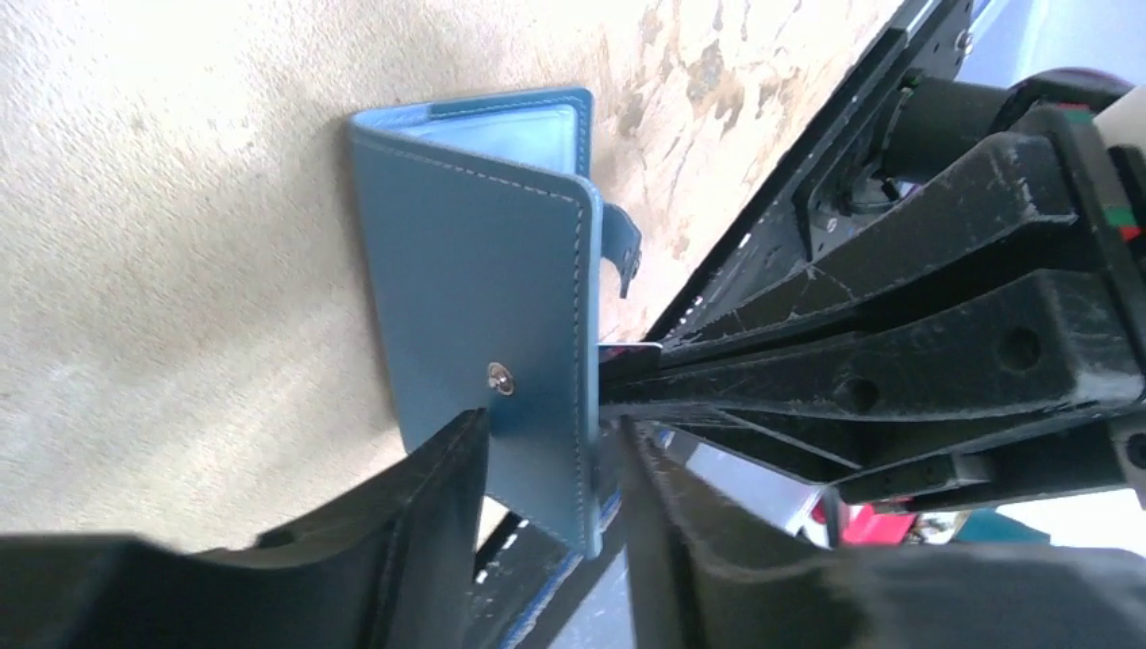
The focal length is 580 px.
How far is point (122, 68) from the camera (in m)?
0.11
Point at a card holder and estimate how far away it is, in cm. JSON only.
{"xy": [487, 215], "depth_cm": 11.9}
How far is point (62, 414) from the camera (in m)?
0.12
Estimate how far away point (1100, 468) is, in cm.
11.7
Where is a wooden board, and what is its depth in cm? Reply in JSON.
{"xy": [196, 418], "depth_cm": 14.6}
